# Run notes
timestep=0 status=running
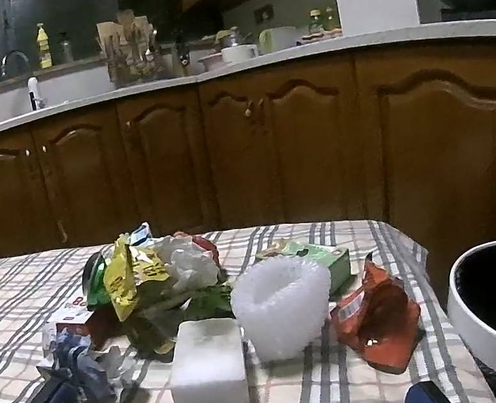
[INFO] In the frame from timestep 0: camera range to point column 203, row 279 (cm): 34.2
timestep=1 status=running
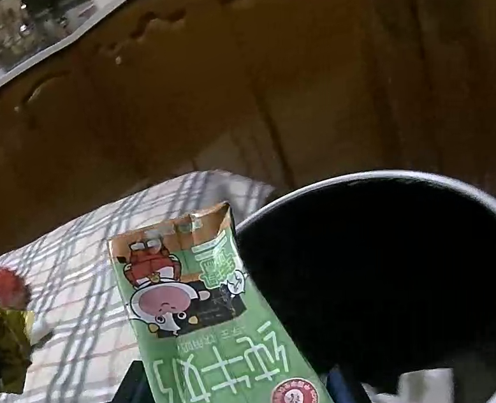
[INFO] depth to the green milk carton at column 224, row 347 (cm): 10.4
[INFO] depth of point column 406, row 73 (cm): 49.1
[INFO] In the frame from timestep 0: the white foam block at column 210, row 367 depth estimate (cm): 23.4
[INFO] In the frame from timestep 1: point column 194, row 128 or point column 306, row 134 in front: point column 306, row 134
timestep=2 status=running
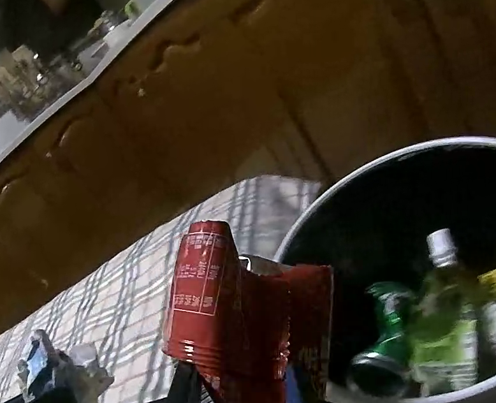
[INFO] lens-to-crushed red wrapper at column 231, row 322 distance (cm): 12.6
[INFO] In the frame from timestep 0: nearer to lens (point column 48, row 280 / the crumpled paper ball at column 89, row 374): crumpled paper ball at column 89, row 374
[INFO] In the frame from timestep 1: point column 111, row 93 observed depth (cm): 136.1
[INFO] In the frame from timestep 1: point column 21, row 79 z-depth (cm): 126.4
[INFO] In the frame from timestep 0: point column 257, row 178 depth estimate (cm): 136.2
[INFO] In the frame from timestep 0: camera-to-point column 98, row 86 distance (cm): 180.4
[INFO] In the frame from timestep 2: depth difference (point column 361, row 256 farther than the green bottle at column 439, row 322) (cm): 7.5
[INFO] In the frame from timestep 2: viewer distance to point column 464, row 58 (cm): 46.2
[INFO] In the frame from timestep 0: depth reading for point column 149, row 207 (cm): 157.7
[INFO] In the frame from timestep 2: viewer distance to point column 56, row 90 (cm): 171.0
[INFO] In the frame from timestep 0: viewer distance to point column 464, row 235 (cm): 69.3
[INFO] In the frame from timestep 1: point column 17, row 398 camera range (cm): 23.6
